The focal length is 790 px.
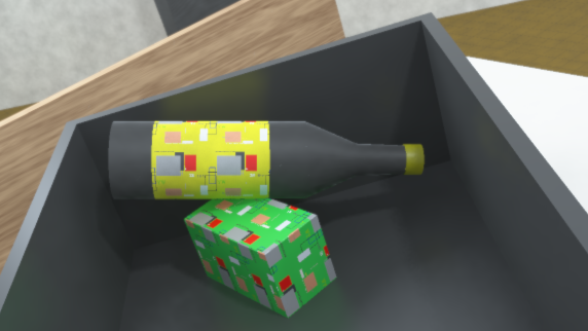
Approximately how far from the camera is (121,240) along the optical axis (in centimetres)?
86.7

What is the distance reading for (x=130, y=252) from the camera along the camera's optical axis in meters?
0.884

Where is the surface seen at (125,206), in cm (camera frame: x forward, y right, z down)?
(87.6, -18.8, 4.5)

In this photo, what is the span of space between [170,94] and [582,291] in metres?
0.487

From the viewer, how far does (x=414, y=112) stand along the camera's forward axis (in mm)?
849

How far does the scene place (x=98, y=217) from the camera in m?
0.810

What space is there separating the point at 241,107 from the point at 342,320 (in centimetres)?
25.8

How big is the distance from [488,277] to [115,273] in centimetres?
37.5

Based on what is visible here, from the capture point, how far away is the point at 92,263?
29.68 inches

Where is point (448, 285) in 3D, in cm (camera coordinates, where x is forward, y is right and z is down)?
(70.0, 13.6, 10.5)

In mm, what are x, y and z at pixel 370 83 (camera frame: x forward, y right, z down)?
(830, 80, -85)

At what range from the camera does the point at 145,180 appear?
2.416 feet

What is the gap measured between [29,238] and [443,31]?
1.386 feet

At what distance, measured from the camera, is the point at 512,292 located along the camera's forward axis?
67.0 centimetres

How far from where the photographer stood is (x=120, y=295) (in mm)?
811

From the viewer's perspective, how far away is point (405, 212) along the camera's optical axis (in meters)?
0.817

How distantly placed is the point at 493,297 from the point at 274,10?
70.5 cm
